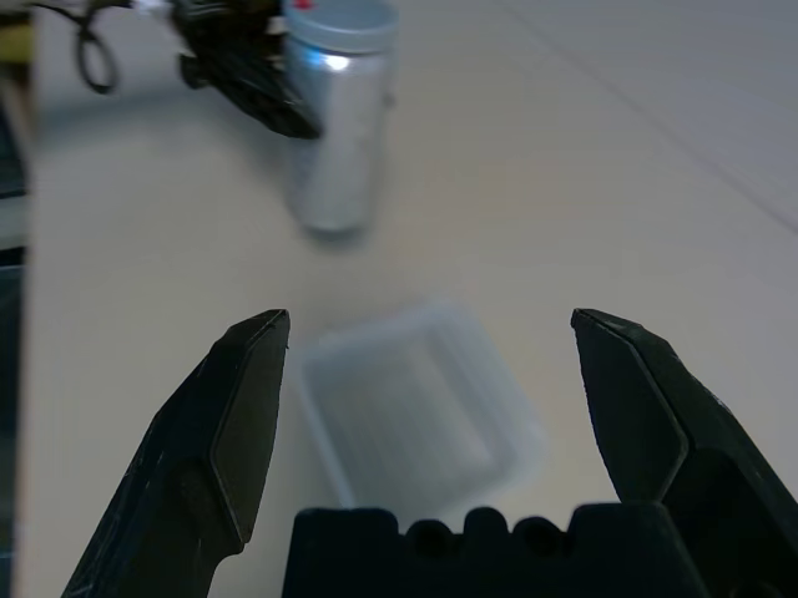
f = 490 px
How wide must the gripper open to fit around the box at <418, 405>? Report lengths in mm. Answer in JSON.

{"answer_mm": 126}

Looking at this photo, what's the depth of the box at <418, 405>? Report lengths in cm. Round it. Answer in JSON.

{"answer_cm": 29}

